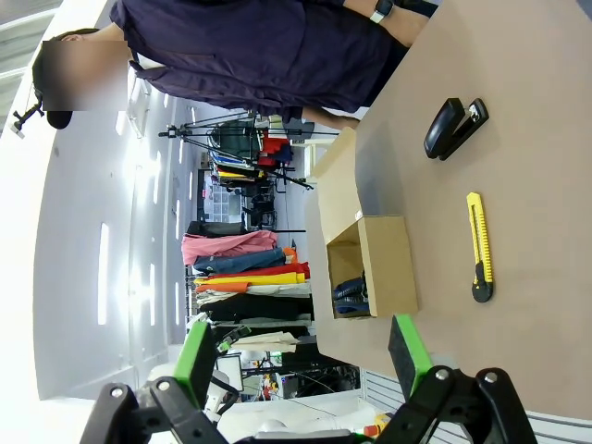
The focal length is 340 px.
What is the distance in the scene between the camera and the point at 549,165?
0.933ft

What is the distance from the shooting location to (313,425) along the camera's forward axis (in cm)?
94.0

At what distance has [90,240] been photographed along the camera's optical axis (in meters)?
2.987

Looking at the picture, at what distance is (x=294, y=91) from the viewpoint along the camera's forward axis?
0.744 meters

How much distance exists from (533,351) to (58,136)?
319.5 cm

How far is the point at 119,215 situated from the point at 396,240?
415.7cm

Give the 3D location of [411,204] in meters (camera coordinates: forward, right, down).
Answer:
(0.582, 0.206, -0.044)

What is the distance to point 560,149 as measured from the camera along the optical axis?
0.268 meters

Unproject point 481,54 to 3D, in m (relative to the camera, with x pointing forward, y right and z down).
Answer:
(0.362, 0.249, -0.237)

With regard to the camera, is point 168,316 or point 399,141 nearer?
point 399,141

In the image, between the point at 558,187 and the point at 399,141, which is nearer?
the point at 558,187

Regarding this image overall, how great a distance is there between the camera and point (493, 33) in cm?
33.1

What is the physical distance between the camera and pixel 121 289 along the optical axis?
3803mm

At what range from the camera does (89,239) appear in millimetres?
2967

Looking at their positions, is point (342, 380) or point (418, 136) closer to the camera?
point (418, 136)

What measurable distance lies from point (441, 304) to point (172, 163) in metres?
5.474

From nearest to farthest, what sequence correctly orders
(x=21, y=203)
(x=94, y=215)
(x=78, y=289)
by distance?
(x=21, y=203), (x=78, y=289), (x=94, y=215)

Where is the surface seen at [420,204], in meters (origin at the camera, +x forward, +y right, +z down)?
(0.553, 0.213, -0.042)

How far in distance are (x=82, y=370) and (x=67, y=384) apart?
1.120 ft

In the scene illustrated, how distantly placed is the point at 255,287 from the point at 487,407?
2090 millimetres

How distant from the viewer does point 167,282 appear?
5.372 m

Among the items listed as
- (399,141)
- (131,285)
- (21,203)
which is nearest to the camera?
(399,141)

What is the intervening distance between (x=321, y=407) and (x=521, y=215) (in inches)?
80.87
